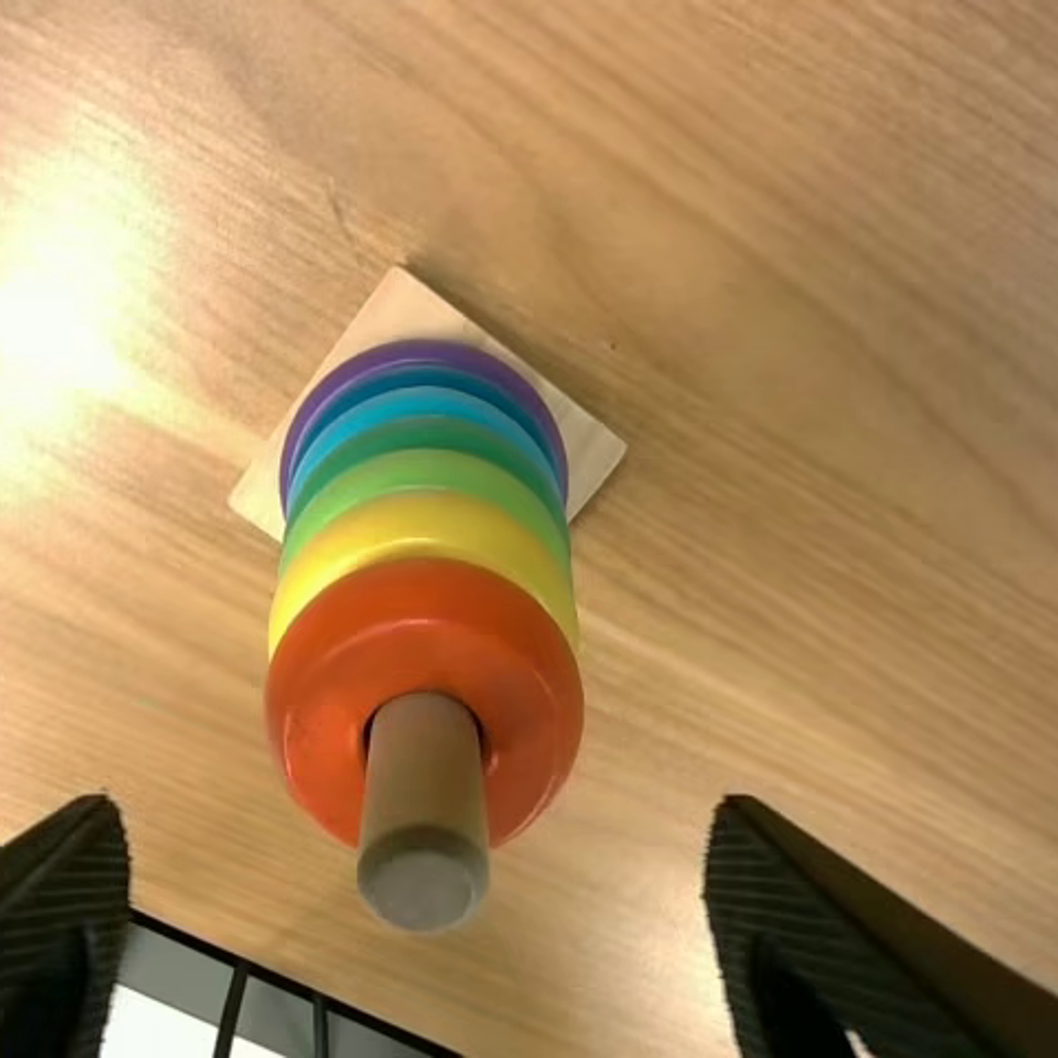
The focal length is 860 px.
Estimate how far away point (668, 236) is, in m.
0.24
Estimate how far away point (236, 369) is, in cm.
25.5
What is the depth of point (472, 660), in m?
0.12
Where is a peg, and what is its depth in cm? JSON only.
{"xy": [424, 772], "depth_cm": 9.9}
